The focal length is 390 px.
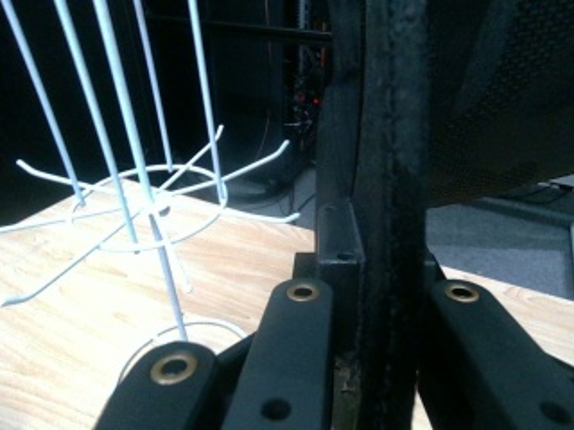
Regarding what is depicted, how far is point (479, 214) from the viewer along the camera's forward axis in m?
1.711

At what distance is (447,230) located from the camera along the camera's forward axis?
160.5 cm

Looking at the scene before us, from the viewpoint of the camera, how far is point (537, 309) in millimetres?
447

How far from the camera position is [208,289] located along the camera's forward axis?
1.615 feet

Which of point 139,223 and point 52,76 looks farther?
point 52,76

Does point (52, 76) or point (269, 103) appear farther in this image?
point (269, 103)

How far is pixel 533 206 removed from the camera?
1.757m

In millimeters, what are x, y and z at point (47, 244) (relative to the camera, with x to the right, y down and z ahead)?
(-332, 41, 571)

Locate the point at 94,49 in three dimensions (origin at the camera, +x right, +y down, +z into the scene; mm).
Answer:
(-570, -494, 1205)

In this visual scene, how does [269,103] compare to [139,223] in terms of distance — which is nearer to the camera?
[139,223]

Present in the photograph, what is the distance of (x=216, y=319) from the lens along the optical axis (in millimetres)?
443

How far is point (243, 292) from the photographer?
1.591 feet

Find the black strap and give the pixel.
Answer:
(384, 180)

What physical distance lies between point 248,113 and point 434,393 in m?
1.699

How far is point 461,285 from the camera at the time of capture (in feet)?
0.246

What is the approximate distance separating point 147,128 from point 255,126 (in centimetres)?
45.8

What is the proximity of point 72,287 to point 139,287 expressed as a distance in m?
0.079

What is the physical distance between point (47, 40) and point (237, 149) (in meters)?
0.843
